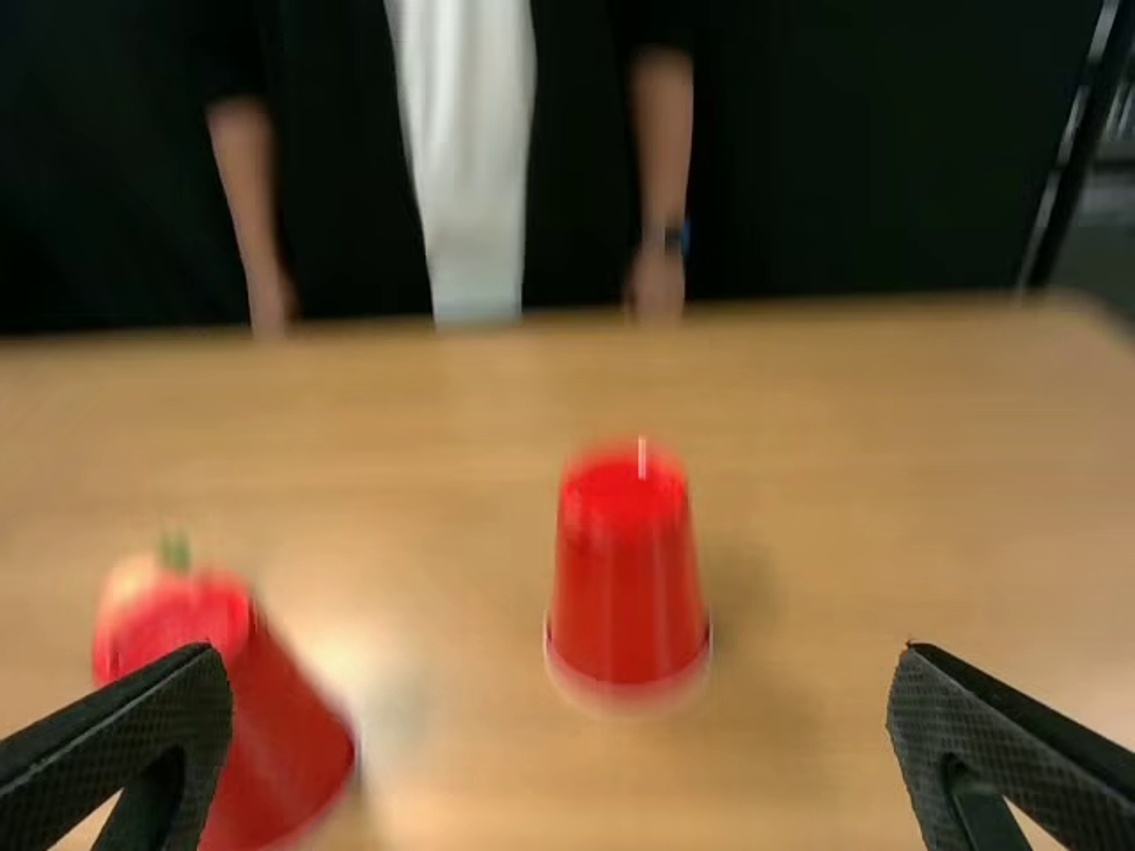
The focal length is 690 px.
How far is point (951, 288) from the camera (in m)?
1.015
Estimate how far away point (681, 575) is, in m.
0.343
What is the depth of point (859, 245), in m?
0.954
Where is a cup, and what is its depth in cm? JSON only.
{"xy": [628, 642], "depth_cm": 35.0}
